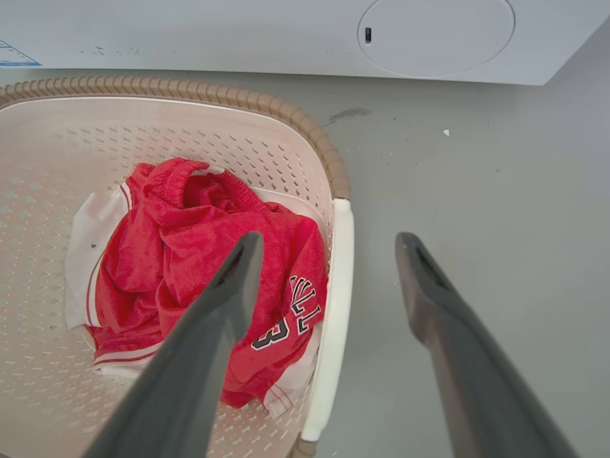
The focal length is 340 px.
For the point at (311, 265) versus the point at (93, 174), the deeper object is the point at (93, 174).
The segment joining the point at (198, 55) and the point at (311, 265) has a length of 0.240 meters.
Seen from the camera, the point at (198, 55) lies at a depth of 0.337 meters.
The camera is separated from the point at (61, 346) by 0.322 meters.
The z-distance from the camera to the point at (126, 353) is 0.321 meters.
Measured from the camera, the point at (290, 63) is 0.322 meters away.
